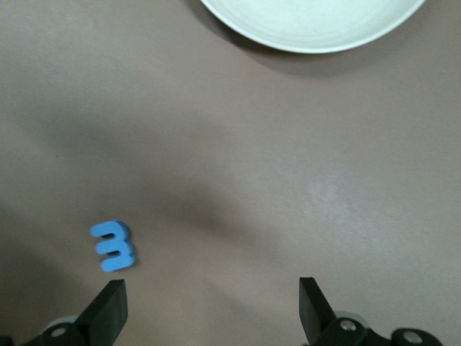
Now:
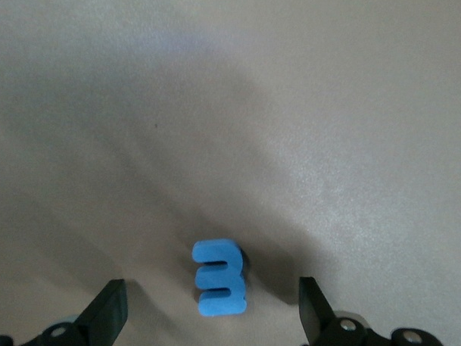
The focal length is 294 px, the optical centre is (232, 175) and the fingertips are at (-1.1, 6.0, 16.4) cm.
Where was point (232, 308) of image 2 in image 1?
[123, 263]
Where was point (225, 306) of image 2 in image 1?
[118, 262]
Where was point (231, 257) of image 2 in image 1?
[117, 230]
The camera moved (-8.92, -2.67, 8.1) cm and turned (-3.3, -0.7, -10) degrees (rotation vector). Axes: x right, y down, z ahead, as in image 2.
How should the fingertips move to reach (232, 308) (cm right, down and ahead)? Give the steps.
In image 1: (123, 263)
Lens distortion: small
Corrected for the turn = (123, 263) rotated by (3.3, 0.7, 10) degrees = (117, 225)
Shift in x = 117 − 232 = -115 px
Pixels from centre = 117 − 232 = -115 px
Depth = (focal length × move right − pixels from centre × move ahead) / shift = (294 × (-8.92) − (-115) × 8.1) / (-115) = (-2622.48 − (-931.5)) / (-115) = -1690.98 / (-115) = 14.7 cm
Right of the camera = (x − centre x) × depth / focal length = (232 − 232) × 14.7 / 294 = 0.0 cm
Down from the camera = (y − centre y) × depth / focal length = (308 − 175) × 14.7 / 294 = 6.6 cm
Offset = (right, down, depth) − fingertips = (0.0, 6.6, 14.7) − (-1.1, 6.0, 16.4) = (1.1, 0.6, -1.7) cm
Between the fingers? yes
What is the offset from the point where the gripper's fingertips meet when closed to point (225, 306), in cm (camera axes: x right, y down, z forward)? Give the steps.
In image 1: (118, 262)
Lens distortion: small
Corrected for the turn = (118, 262) rotated by (3.3, 0.7, 10) degrees = (112, 223)
Shift in x = 112 − 225 = -113 px
Pixels from centre = 112 − 232 = -120 px
Depth = (focal length × move right − pixels from centre × move ahead) / shift = (294 × (-8.92) − (-120) × 8.1) / (-113) = (-2622.48 − (-972)) / (-113) = -1650.48 / (-113) = 14.6 cm
Right of the camera = (x − centre x) × depth / focal length = (225 − 232) × 14.6 / 294 = -0.3 cm
Down from the camera = (y − centre y) × depth / focal length = (306 − 175) × 14.6 / 294 = 6.5 cm
Offset = (right, down, depth) − fingertips = (-0.3, 6.5, 14.6) − (-1.1, 6.0, 16.4) = (0.8, 0.5, -1.8) cm
Between the fingers? yes
